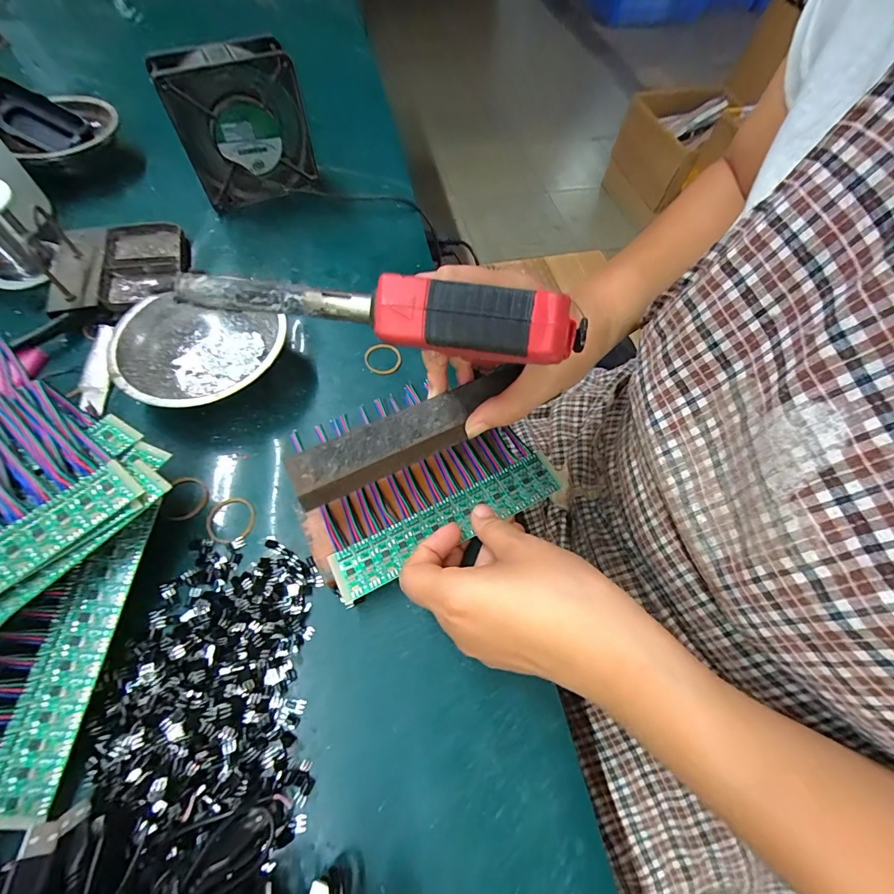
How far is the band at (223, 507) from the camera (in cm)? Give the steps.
Endpoints: (206, 520), (255, 520)
Physical span ≈ 3.5 cm
Span in the image = 255 − 206 = 49 px
Focal length ≈ 400 px
Distance from the camera = focal length × physical span ÷ span in the image = 400 × 3.5 ÷ 49 = 28.6 cm
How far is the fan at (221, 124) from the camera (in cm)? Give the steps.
Endpoints: (209, 43), (256, 204)
Physical span ≈ 16.6 cm
Span in the image = √((256 − 209)² + (204 − 43)²) = 168 px
Distance from the camera = focal length × physical span ÷ span in the image = 400 × 16.6 ÷ 168 = 39.5 cm
